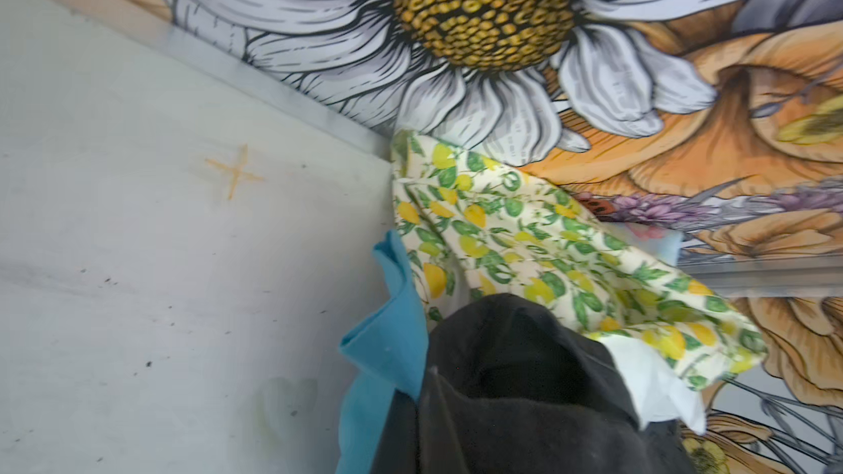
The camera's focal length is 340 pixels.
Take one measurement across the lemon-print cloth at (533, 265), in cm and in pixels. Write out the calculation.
True size ≈ 29.7 cm
Endpoints: (396, 218), (764, 344)
Size in the image = √((764 − 396)² + (344 − 218)²) = 389 px
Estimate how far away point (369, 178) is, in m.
0.273
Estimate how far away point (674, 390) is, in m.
0.301
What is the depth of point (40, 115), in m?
0.164
